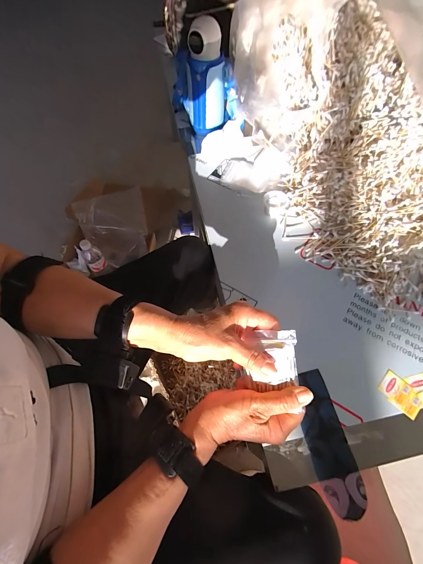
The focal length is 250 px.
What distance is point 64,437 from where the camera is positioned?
24.0 centimetres

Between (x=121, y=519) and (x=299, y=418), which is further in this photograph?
(x=299, y=418)

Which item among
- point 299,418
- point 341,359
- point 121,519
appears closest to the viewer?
point 121,519

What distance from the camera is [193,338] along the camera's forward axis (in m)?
0.250

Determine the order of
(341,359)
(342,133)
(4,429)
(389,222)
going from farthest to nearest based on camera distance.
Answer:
1. (342,133)
2. (389,222)
3. (341,359)
4. (4,429)

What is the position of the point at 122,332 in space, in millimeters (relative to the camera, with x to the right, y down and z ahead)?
(-93, 55, 261)

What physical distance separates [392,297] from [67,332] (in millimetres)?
528

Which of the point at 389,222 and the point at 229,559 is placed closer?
the point at 229,559

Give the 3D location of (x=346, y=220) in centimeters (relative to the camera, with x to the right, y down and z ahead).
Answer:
(28.5, -12.3, 54.3)

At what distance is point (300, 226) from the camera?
557mm

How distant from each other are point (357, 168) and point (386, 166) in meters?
0.053

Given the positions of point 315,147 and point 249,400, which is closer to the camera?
point 249,400

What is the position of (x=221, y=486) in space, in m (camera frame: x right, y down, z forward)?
(0.013, 0.279, 0.322)

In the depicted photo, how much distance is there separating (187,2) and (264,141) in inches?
19.80

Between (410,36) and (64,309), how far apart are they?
30.94 inches

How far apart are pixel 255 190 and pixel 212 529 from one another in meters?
0.610

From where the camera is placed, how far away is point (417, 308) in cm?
46.3

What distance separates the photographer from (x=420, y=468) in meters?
0.737

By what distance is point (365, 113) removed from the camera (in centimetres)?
61.1

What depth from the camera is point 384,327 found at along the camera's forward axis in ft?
1.467

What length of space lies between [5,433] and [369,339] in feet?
1.638

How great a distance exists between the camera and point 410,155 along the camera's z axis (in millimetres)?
535

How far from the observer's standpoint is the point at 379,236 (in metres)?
0.524
